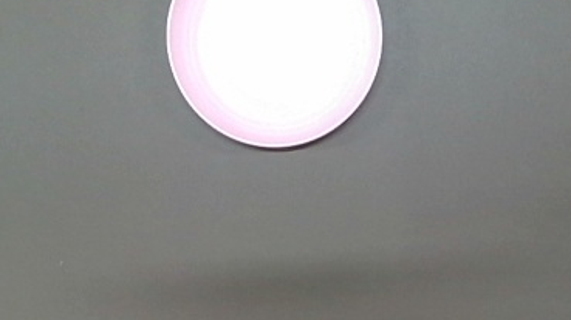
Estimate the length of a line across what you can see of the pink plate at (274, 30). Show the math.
True size ≈ 19.5 cm
Edges: (167, 36), (381, 36)
Apparent size = 381 - 167 = 214 px
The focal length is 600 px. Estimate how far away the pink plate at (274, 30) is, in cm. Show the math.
Distance from the camera = focal length · true size / apparent size = 600 · 19.5 / 214 = 54.7 cm
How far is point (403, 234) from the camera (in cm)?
58.8
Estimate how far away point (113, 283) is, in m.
0.603
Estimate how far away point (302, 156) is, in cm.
57.9
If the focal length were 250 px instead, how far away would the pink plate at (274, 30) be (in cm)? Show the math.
Distance from the camera = focal length · true size / apparent size = 250 · 19.5 / 214 = 22.8 cm
